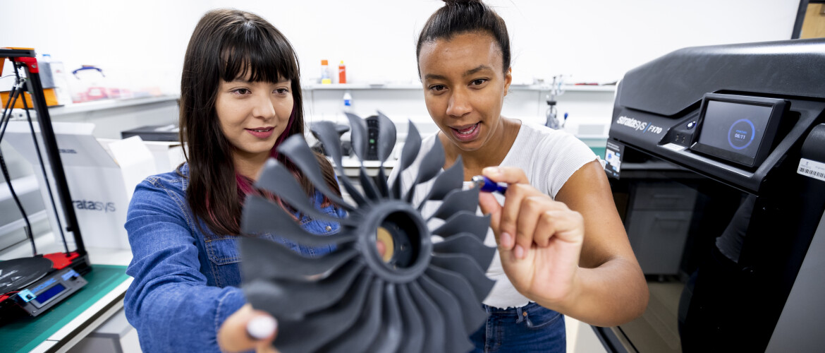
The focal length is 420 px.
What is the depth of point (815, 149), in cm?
52.5
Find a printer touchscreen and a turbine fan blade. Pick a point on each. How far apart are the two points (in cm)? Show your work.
Printer touchscreen: pixel (738, 127), depth ≈ 61.7 cm
Turbine fan blade: pixel (300, 293), depth ≈ 36.9 cm
Gap across the image ≈ 60.0 cm
Depth gap = 61.7 - 36.9 = 24.8 cm
Total distance = √(gap across the image² + depth gap²) = √(60.0² + 24.8²) = 64.9 cm
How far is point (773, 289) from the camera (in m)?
0.582
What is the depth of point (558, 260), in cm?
49.7
